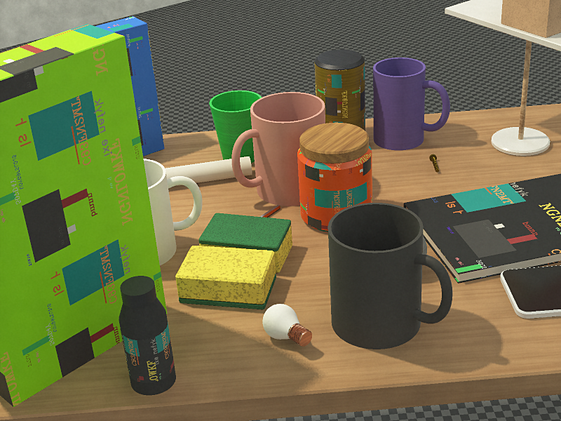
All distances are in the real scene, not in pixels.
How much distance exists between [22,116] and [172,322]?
0.284m

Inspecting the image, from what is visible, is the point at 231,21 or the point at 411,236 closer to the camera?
the point at 411,236

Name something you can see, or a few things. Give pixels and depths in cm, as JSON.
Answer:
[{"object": "can", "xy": [341, 86], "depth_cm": 116.6}, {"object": "cup", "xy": [233, 120], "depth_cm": 115.4}]

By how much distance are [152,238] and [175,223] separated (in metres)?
0.151

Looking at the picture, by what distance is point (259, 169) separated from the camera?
3.590ft

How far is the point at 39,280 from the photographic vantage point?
79.0 cm

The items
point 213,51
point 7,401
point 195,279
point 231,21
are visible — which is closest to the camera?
point 7,401

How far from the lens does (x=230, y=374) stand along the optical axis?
0.837 m

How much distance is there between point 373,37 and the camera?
334.0 centimetres

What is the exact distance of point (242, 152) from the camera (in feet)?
3.888

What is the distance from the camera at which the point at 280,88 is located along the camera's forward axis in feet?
9.760

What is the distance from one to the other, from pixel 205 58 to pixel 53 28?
2.359ft

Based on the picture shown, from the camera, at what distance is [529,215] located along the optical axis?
3.354 ft

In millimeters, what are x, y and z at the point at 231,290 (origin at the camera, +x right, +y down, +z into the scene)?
(-50, 82, 915)

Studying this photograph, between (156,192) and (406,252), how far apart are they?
0.295 meters

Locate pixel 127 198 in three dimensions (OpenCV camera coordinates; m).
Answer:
(-0.141, -0.011, 0.833)

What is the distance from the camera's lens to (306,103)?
43.86 inches

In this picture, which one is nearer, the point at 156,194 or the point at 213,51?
the point at 156,194
